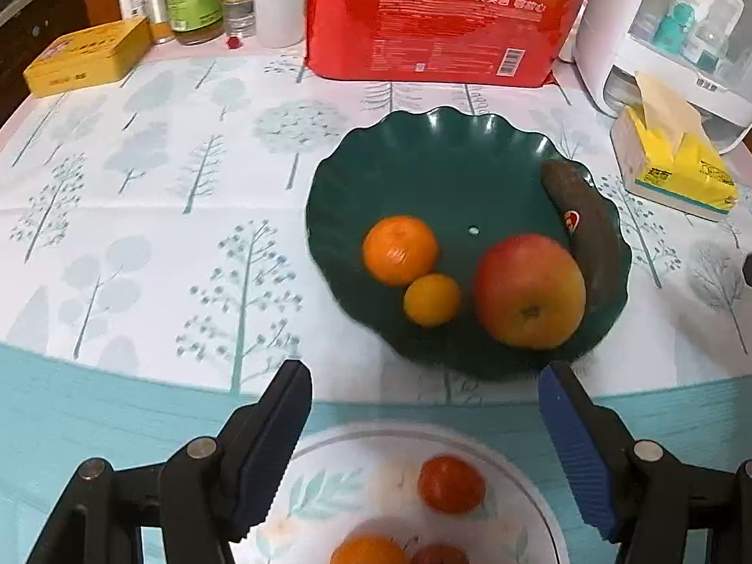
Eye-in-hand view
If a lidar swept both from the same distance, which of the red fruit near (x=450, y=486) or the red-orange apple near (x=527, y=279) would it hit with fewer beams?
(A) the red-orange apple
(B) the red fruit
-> (B) the red fruit
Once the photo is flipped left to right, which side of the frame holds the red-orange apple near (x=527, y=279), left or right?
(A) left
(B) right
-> (A) left
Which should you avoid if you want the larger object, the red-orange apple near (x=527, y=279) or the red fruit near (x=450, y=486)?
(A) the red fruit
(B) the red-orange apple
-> (A) the red fruit
